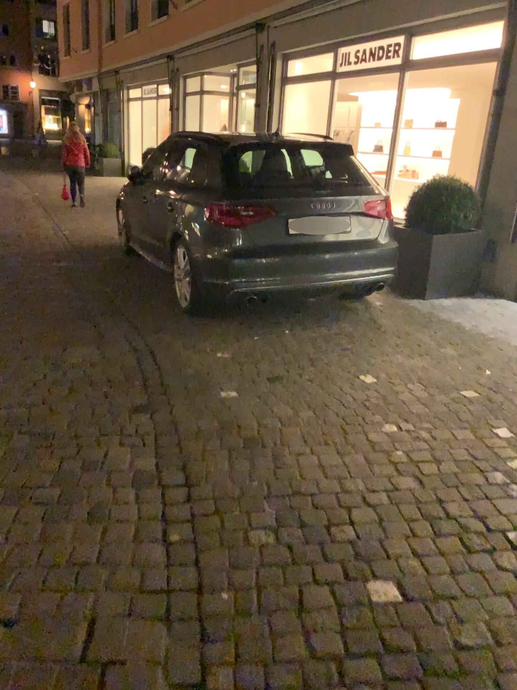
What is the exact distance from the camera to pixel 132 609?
1711 mm

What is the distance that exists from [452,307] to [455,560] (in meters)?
3.30

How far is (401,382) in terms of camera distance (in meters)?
3.39

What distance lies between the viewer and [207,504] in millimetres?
2227

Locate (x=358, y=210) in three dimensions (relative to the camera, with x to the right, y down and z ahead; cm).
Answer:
(76, -96, 431)

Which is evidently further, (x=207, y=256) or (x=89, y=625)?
(x=207, y=256)

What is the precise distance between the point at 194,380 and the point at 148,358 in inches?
17.7

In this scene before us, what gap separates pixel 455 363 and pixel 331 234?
1.29 m

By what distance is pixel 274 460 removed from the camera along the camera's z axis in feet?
8.35

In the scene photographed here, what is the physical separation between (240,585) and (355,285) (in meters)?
2.91

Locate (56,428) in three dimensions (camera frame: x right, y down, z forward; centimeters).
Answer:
(-96, 43, 272)

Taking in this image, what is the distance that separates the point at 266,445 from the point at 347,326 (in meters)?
1.87

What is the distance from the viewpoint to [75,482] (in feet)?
7.58

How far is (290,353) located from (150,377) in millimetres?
965

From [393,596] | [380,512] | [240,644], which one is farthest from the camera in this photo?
[380,512]

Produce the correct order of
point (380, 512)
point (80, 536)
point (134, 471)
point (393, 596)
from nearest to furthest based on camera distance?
point (393, 596), point (80, 536), point (380, 512), point (134, 471)

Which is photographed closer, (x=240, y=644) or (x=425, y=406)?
(x=240, y=644)

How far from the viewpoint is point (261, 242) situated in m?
4.05

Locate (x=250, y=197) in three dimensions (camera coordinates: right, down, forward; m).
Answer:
(-0.05, -1.01, 4.10)

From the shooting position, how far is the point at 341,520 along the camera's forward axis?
7.05ft

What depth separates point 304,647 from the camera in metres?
1.61

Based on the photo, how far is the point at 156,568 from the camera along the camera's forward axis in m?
1.88

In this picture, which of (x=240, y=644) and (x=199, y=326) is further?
(x=199, y=326)
